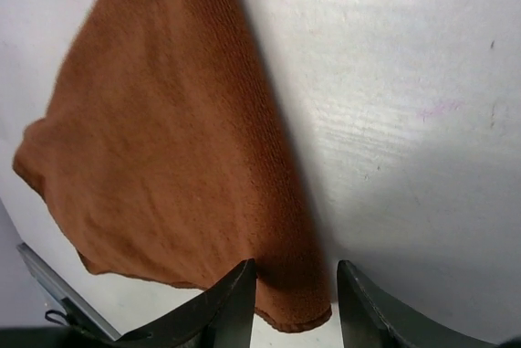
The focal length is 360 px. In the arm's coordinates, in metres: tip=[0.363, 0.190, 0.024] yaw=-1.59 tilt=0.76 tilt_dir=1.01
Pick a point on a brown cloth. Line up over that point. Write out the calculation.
Brown cloth: pixel (157, 159)
Going straight down, the gripper lands at: (304, 262)
Gap right in the picture ≈ -0.098 m
Gap up in the picture ≈ 0.025 m
Picture right, in the arm's axes = (cos(yaw), sin(yaw)) = (cos(-1.59), sin(-1.59)) = (-0.019, -1.000)
Picture up, in the arm's axes = (-sin(yaw), cos(yaw)) = (1.000, -0.019)
Move = gap right × picture right + gap up × picture up = -0.098 × (-0.019, -1.000) + 0.025 × (1.000, -0.019) = (0.027, 0.098) m
Goal = tip + move = (0.363, 0.190) + (0.027, 0.098) = (0.390, 0.288) m
Length of the move = √(0.027² + 0.098²) = 0.102 m
Lined up to begin with (within 0.02 m)? 0.102 ≥ 0.02, so no
